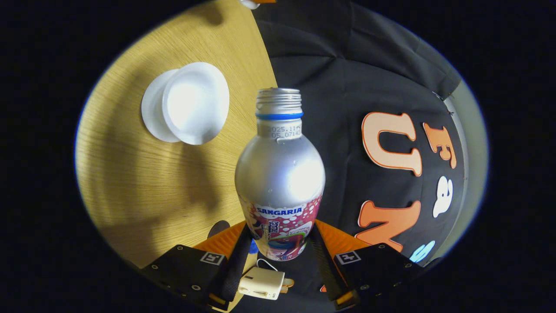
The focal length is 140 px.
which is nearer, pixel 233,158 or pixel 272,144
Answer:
Pixel 272,144.
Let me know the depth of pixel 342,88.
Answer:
17.8 in.
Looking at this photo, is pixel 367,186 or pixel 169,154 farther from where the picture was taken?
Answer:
Pixel 367,186.
